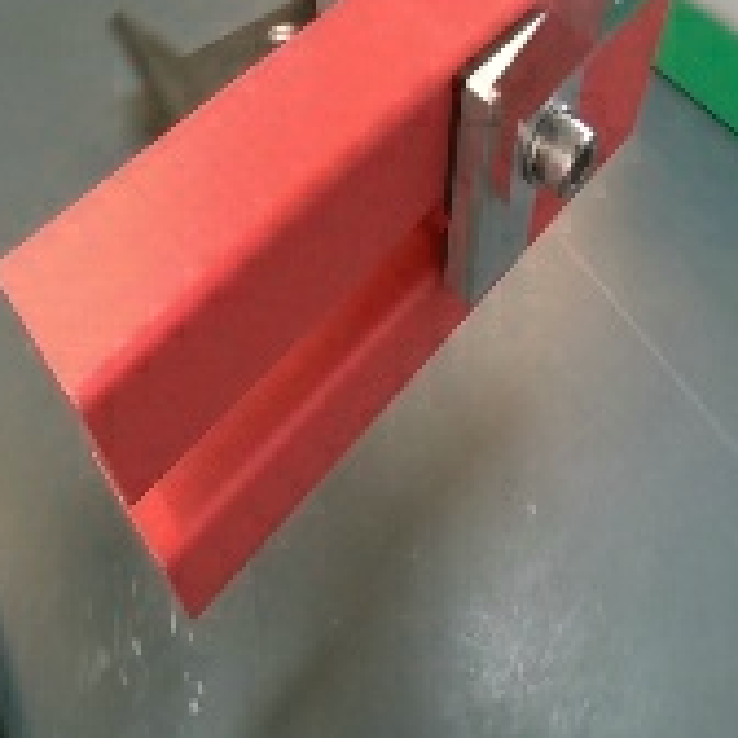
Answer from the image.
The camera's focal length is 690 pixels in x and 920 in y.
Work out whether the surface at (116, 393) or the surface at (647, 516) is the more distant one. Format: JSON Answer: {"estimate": "surface at (647, 516)"}
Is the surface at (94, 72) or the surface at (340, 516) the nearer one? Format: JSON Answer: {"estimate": "surface at (340, 516)"}
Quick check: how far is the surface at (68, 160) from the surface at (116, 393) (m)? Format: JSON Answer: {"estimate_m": 0.261}
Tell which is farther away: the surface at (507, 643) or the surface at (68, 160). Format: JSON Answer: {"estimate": "surface at (68, 160)"}
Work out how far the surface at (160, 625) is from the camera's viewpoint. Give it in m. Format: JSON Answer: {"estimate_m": 0.230}
